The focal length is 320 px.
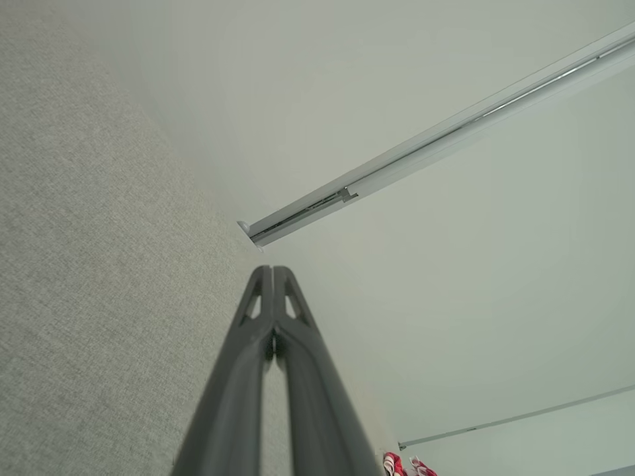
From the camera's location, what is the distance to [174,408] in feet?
0.646

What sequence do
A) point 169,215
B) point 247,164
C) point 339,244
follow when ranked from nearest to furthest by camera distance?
1. point 169,215
2. point 247,164
3. point 339,244

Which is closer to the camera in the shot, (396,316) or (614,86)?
(614,86)

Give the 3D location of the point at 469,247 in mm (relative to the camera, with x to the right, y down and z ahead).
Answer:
(369, 24, 833)

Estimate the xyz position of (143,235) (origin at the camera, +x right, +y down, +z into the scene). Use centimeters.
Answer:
(-13.8, -0.2, 24.5)

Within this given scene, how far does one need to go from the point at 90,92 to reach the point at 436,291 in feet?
2.806

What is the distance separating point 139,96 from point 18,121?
51.5 centimetres

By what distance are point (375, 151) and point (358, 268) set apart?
0.965 ft

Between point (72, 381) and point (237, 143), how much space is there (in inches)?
24.11

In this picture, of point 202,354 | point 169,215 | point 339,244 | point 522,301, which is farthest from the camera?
point 522,301

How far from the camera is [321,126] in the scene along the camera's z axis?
0.686 metres

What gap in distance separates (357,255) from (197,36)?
0.581m

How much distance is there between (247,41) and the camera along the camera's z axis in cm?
59.8

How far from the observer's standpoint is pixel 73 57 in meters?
0.282

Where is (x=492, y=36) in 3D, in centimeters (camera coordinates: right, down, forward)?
(31.3, -36.3, 62.2)

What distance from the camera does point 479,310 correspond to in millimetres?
936

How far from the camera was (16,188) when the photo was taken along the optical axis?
0.547ft

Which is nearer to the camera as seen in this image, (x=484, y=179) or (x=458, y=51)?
(x=458, y=51)

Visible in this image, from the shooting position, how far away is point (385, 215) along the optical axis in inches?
30.81

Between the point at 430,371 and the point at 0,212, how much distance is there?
1139 millimetres

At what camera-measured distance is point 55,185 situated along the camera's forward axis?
0.631 ft

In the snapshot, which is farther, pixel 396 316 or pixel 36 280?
pixel 396 316

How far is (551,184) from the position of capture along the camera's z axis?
0.756 metres
